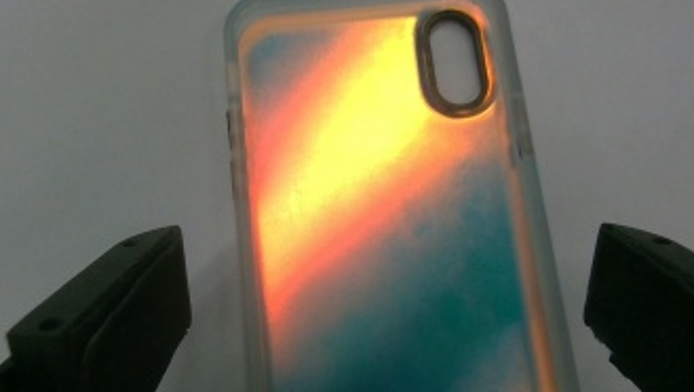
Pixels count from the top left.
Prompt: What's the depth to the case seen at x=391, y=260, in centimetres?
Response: From the viewpoint of this photo, the case seen at x=391, y=260 is 11.8 centimetres away.

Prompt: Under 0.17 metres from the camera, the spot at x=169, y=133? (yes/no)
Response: yes

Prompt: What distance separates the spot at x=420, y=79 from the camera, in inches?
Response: The spot at x=420, y=79 appears at a camera distance of 5.1 inches.

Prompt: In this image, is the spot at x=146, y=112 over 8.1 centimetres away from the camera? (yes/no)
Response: yes

